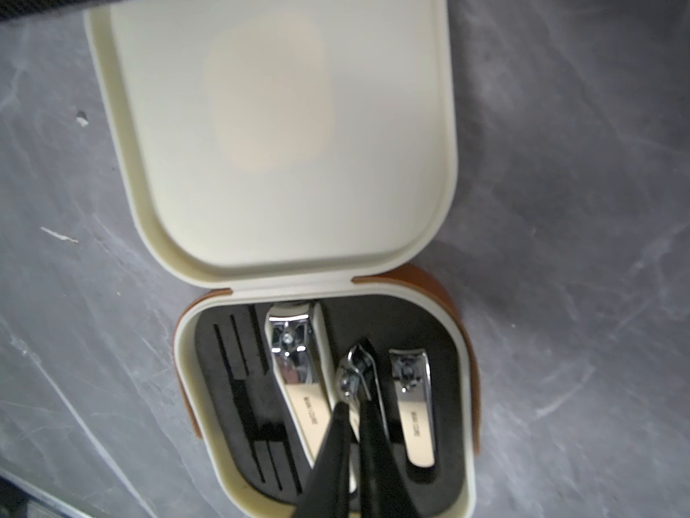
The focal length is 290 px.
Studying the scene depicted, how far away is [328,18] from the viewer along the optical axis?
83 millimetres

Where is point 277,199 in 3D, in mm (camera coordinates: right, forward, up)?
(-24, 101, 20)

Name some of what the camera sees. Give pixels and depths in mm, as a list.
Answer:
- open cream case [187,359]: 113 mm

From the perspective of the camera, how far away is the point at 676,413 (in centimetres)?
10.7

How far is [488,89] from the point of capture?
0.277 feet

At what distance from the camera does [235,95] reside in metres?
0.092

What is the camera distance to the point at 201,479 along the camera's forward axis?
0.158 m

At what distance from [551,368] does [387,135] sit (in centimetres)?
9.8

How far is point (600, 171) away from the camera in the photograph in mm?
87

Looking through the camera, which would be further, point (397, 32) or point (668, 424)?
point (668, 424)

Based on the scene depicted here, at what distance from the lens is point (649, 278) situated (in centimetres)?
9.4

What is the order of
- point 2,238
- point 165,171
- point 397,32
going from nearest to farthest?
point 397,32 < point 165,171 < point 2,238

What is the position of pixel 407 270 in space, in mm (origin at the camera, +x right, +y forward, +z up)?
(21, 100, -4)

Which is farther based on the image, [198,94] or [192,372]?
[192,372]

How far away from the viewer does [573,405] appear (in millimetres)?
112

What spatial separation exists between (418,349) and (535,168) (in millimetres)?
64

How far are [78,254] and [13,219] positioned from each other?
0.034 m

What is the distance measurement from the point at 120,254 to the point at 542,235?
16.2 centimetres
